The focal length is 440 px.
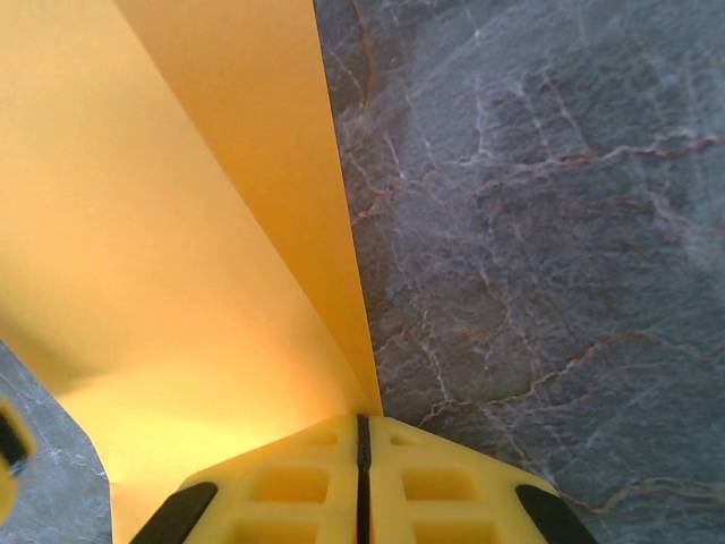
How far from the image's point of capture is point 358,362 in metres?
0.088

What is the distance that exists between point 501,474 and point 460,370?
19mm

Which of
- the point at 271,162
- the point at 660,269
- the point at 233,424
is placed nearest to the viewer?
the point at 660,269

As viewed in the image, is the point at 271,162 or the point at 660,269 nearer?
the point at 660,269

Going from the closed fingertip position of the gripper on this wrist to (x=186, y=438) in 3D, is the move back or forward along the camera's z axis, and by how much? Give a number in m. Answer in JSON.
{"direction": "forward", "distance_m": 0.022}

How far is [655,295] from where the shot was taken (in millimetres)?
64

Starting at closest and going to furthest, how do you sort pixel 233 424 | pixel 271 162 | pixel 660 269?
pixel 660 269
pixel 271 162
pixel 233 424

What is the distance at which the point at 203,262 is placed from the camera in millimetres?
96

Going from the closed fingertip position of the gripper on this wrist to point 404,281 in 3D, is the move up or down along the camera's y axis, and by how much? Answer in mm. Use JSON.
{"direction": "up", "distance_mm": 33}

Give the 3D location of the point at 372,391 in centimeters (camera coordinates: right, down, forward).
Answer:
(0.1, 2.5, 8.9)

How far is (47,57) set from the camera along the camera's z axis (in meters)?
0.100

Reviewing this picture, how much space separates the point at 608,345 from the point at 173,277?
0.089m

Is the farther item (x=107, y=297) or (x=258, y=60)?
(x=107, y=297)

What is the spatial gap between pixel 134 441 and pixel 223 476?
8.1cm

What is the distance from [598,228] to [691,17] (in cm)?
2.8

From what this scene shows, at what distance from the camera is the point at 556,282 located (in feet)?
0.228

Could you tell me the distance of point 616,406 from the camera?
71 millimetres

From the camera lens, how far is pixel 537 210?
6.8 centimetres

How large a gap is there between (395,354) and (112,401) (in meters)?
0.092

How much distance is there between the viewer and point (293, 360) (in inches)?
3.67

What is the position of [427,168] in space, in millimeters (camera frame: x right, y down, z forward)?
(10, -16, 73)

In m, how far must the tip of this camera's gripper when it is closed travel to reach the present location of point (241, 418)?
0.032

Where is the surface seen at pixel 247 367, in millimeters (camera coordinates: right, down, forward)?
(-27, 22, 99)

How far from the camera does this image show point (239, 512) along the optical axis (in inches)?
2.22

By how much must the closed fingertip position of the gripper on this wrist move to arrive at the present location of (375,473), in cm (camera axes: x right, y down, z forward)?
(0.1, -0.5, -2.7)

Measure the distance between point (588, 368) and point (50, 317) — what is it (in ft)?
0.467
